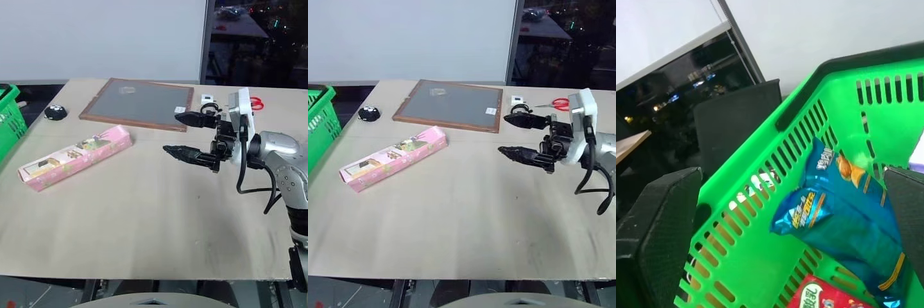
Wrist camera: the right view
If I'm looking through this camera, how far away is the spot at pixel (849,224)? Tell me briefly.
Approximately 27.8 cm.
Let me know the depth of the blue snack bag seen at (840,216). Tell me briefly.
27.6 cm.
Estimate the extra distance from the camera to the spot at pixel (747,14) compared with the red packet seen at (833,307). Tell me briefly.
58.3 cm behind.
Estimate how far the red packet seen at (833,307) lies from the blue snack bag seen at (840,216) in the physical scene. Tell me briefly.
Straight line: 9.6 cm.
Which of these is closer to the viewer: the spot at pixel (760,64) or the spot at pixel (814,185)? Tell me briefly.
Going with the spot at pixel (814,185).
